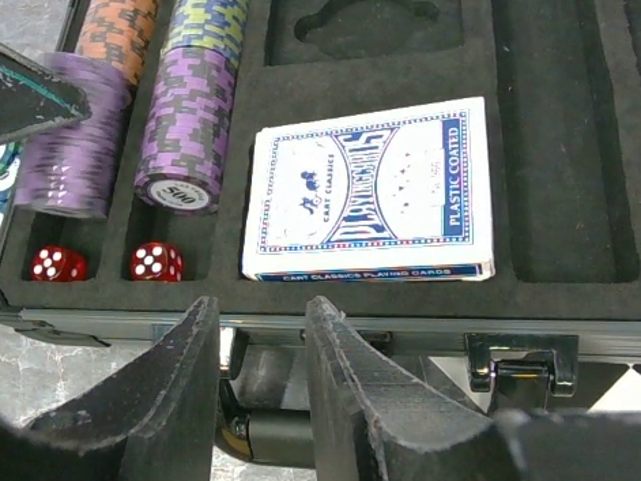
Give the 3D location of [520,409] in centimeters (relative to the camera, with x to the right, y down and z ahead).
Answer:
(7.0, 5.9, 21.3)

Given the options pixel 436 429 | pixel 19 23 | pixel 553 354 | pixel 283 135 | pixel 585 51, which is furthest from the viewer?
pixel 19 23

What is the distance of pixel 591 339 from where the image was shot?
8.17 inches

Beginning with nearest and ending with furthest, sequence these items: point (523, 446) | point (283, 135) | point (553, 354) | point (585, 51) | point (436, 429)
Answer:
point (523, 446) < point (436, 429) < point (553, 354) < point (283, 135) < point (585, 51)

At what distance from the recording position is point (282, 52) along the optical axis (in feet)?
0.95

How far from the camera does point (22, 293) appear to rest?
0.813 feet

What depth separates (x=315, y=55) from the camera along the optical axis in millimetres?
288

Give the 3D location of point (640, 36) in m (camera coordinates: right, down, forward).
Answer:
(0.141, -0.091, 0.273)

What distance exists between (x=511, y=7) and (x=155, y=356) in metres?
0.26

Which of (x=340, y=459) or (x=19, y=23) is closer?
(x=340, y=459)

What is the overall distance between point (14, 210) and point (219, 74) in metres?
0.12

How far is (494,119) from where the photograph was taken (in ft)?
0.79

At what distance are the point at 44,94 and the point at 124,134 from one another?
0.06 meters

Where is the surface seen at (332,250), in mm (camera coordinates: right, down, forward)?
(4, 3, 218)

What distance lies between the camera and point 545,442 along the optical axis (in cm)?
3.4

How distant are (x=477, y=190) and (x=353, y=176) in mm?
46

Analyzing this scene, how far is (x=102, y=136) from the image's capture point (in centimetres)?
26.1

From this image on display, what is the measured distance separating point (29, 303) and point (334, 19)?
20.5 cm

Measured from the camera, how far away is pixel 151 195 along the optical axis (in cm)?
25.7

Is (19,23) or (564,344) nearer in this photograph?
(564,344)

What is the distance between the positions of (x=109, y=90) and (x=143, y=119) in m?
0.02

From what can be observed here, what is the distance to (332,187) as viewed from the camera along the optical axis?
0.23 metres

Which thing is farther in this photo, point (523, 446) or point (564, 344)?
point (564, 344)
